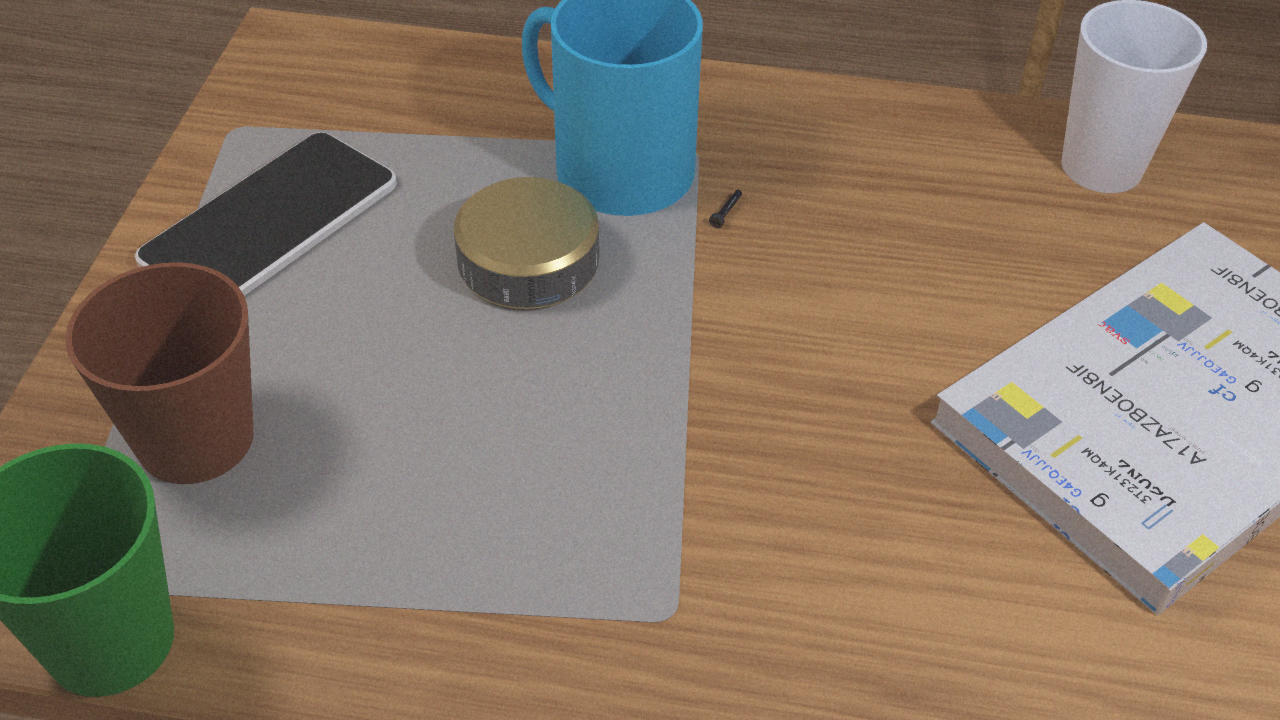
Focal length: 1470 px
Relative to the camera, point (985, 418) sits at a depth of 77.7 cm.
Seen from the camera, the cup @ (70, 546) lies at a depth of 69.5 cm.
Measured in 3D, the distance from the cup @ (70, 546) to the mug @ (618, 107) is 38.2 cm.
Of the mug @ (618, 107) and point (875, 580), the more remote from the camera is the mug @ (618, 107).
The phone @ (275, 212) appears at a camera distance of 90.1 cm.
From the viewpoint of this photo, point (58, 449) is 65.9 cm away.
The z-distance from the camera to point (137, 645) is 66.6 cm.
The straight-line distance between the phone @ (275, 212) and point (985, 418) is 44.2 cm.
